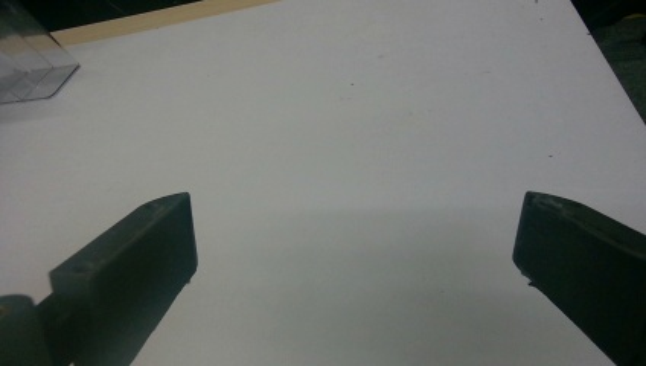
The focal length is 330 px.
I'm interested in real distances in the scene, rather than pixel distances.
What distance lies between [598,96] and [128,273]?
0.242 meters

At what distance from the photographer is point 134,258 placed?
6.5 centimetres

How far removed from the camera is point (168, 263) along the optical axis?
3.00 inches

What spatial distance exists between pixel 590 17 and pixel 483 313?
4.235 ft

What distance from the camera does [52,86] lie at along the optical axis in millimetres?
368

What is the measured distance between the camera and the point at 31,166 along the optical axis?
0.947ft

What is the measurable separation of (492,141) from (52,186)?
325 mm

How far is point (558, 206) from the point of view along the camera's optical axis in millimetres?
76

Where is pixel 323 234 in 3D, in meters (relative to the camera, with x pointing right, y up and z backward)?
(0.001, -0.028, -0.182)

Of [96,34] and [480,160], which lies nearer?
[480,160]

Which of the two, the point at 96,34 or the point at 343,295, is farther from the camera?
the point at 96,34

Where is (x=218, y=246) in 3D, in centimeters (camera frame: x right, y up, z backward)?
(-6.1, -3.7, -19.4)

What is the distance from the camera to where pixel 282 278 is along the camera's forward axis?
173 millimetres

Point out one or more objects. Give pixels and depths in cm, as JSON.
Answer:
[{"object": "box", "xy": [31, 63], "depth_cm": 36.9}]

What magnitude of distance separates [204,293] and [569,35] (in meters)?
0.281

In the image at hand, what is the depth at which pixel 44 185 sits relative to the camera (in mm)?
268

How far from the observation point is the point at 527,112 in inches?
7.67
